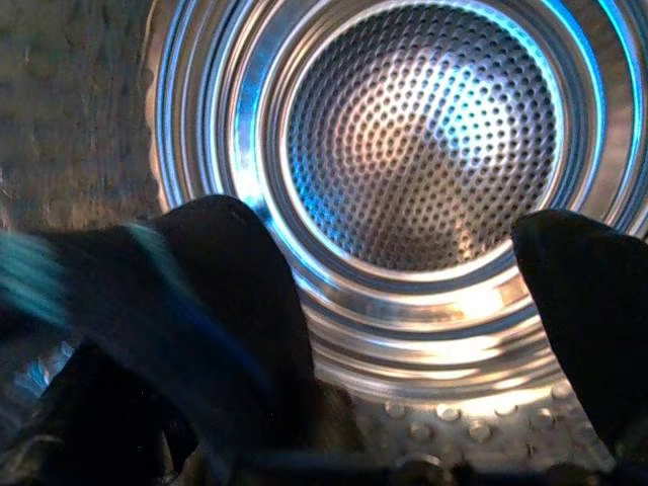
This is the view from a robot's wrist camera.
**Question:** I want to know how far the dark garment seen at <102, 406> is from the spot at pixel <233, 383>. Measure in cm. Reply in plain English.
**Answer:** Taking depth into account, the dark garment seen at <102, 406> and the spot at pixel <233, 383> are 2.0 centimetres apart.

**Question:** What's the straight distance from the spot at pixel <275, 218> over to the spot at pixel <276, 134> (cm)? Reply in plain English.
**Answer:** distance from the spot at pixel <275, 218> to the spot at pixel <276, 134> is roughly 10.3 centimetres

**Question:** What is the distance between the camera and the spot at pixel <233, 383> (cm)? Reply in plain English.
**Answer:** The depth at the spot at pixel <233, 383> is 6.9 centimetres.

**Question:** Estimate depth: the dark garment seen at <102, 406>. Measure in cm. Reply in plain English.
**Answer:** The depth at the dark garment seen at <102, 406> is 6.4 centimetres.

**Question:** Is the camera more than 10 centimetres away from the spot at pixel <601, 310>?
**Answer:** nope

